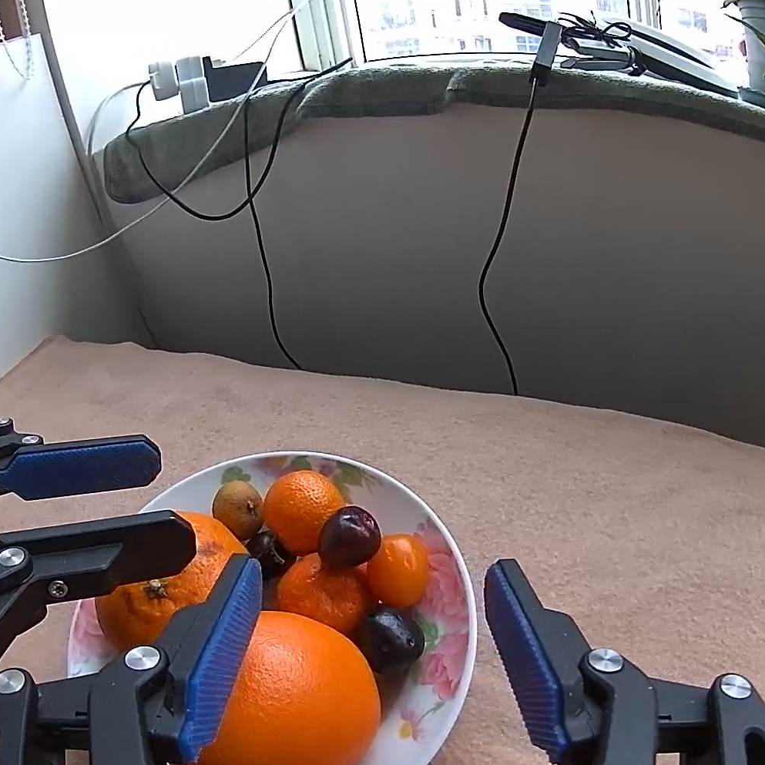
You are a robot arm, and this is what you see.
Moving straight at a fixed speed, which of the oranges or the plum would take the camera fewer seconds to touch?
A) the oranges
B) the plum
Answer: A
To make 'the plum is ___ the camera than the oranges' false, which would you put in the blank, closer to or farther from?
A) closer to
B) farther from
Answer: A
